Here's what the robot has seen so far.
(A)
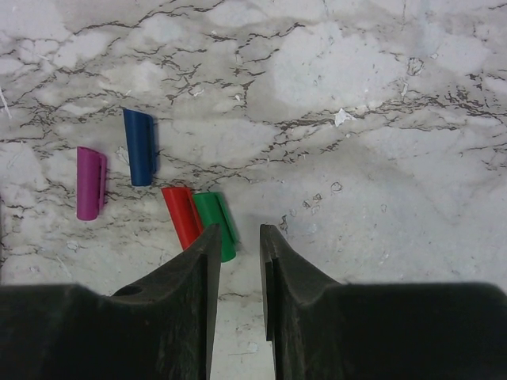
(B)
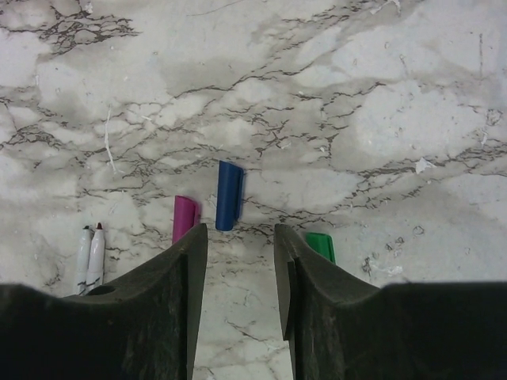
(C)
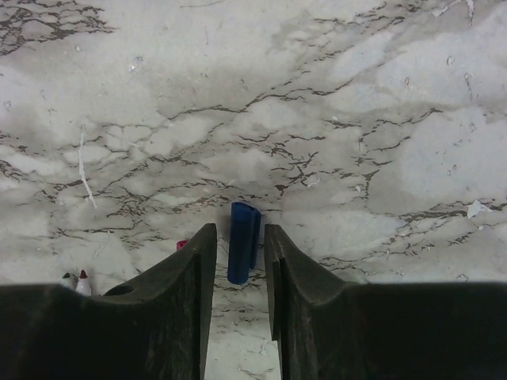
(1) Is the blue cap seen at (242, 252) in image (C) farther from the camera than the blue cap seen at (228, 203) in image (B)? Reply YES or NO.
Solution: NO
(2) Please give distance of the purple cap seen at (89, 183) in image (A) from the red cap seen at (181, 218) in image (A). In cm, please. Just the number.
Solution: 6
